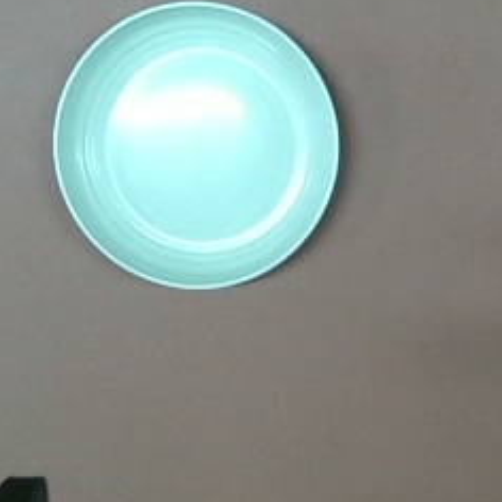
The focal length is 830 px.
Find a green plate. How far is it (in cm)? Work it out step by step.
Pixel: (194, 120)
Edge pixels: (54, 145), (339, 145)
Size in the image = 339 - 54 = 285 px
Actual size: about 19.9 cm
Depth = focal length * actual size / size in the image = 830 * 19.9 / 285 = 58.0 cm
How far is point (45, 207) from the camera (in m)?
0.60
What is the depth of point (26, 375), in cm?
61.7
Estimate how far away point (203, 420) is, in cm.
61.9
